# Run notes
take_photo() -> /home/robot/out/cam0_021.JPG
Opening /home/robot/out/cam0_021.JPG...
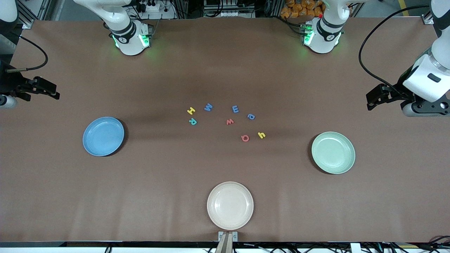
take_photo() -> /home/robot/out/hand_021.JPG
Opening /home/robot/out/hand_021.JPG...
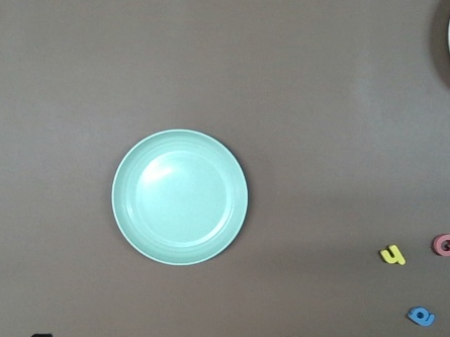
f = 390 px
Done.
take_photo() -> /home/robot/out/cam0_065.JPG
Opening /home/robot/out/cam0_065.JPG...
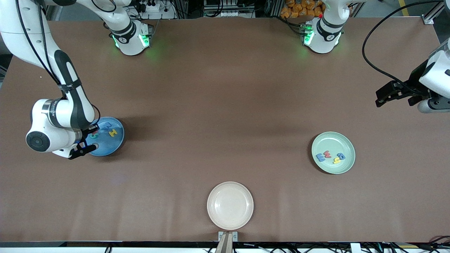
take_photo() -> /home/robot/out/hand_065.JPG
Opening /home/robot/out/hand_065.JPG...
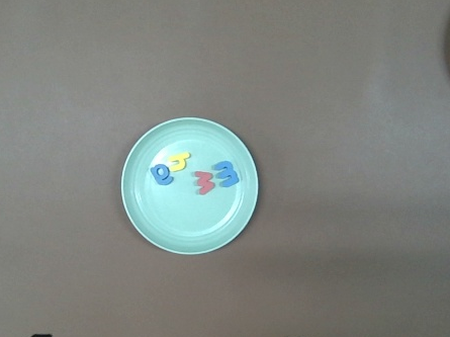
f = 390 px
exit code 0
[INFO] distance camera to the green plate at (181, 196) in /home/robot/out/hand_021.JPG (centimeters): 59.1
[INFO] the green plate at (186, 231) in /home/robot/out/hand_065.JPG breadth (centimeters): 20.1
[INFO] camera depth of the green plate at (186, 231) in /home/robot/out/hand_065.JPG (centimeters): 59.4
